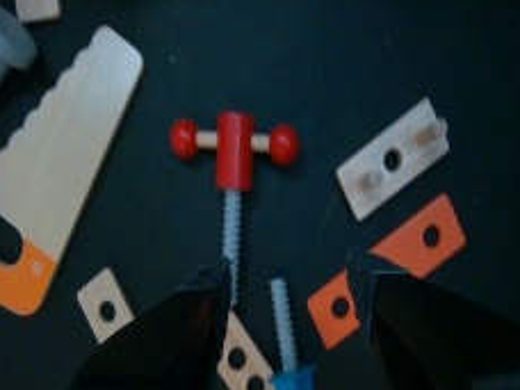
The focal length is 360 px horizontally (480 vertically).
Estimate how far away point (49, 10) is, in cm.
24.0
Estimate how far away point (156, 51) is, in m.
0.248
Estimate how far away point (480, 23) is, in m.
0.239
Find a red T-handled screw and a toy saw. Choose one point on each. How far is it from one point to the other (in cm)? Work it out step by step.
Red T-handled screw: pixel (231, 147), depth ~ 22.7 cm
Toy saw: pixel (60, 142), depth ~ 24.4 cm
Difference across the image ~ 12.0 cm
Depth difference = 24.4 - 22.7 = 1.7 cm
Total distance = sqrt(difference across the image**2 + depth difference**2) = sqrt(12.0**2 + 1.7**2) = 12.1 cm
